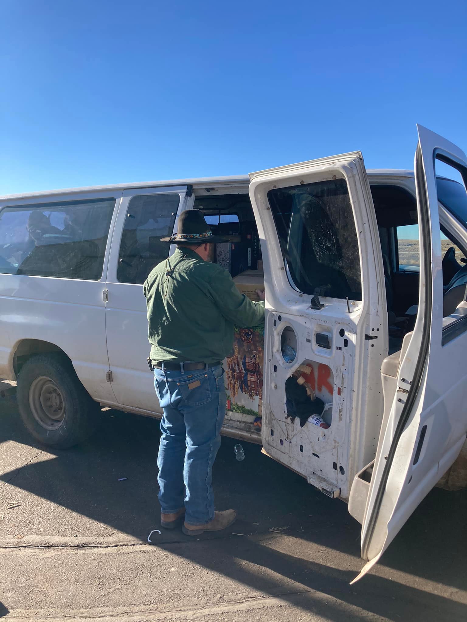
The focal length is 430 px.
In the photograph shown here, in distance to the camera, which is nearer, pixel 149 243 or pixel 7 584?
pixel 7 584

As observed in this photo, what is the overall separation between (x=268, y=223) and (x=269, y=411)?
1192 mm

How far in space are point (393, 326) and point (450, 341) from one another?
3.96 feet

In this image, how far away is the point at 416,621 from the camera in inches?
83.1

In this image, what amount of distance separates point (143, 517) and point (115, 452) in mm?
1028

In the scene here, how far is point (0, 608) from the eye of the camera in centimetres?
234

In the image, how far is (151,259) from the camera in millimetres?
3277

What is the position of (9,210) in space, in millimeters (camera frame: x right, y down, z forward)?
(-2149, -966, 4152)

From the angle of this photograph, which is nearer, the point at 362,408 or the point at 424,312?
the point at 424,312

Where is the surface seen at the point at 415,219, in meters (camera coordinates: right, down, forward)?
(1.86, -0.94, 4.44)

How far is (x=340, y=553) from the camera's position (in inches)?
103

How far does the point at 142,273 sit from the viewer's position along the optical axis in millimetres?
3299

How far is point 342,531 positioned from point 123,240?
8.57 feet

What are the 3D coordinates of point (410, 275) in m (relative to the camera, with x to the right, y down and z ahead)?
(1.95, -0.39, 4.79)

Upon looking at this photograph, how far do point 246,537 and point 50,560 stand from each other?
123 cm

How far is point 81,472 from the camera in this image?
12.0 ft

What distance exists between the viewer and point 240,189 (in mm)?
3053

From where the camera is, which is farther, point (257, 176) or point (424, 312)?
point (257, 176)

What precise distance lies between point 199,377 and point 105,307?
1.21 metres

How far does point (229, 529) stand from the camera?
114 inches

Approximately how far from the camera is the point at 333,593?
231 cm

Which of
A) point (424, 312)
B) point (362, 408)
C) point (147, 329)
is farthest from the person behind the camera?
point (147, 329)

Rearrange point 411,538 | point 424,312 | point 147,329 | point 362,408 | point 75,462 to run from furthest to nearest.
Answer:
point 75,462 → point 147,329 → point 411,538 → point 362,408 → point 424,312
